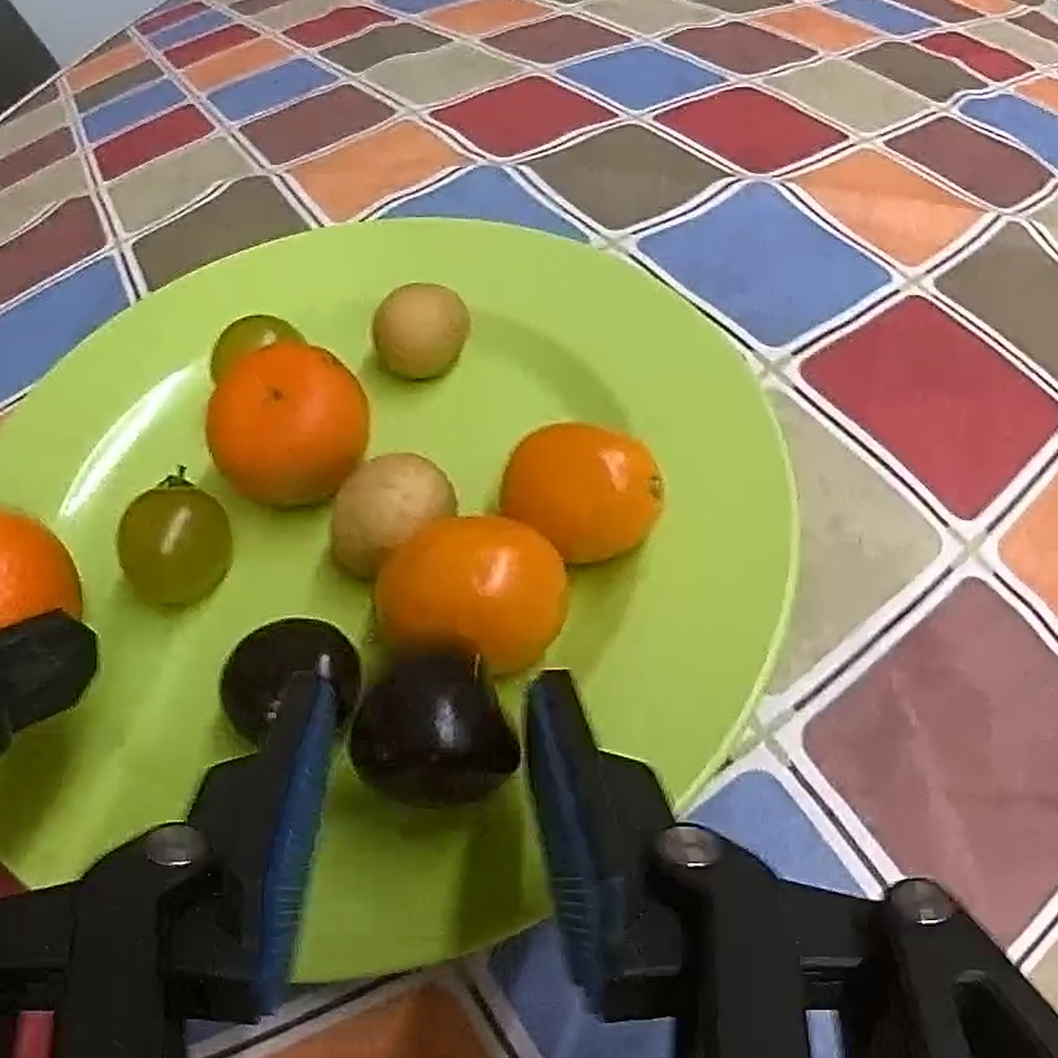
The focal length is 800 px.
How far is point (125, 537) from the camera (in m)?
0.181
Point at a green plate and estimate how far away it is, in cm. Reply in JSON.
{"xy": [672, 636], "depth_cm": 15.2}
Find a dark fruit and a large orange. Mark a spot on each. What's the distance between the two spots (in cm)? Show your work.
Dark fruit: at (433, 735), depth ≈ 12.4 cm
Large orange: at (289, 419), depth ≈ 18.5 cm
Difference across the image ≈ 6.4 cm
Depth difference = 18.5 - 12.4 = 6.1 cm
Total distance = √(difference across the image² + depth difference²) = √(6.4² + 6.1²) = 8.8 cm
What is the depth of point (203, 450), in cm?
22.5
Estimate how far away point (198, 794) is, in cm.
9.3
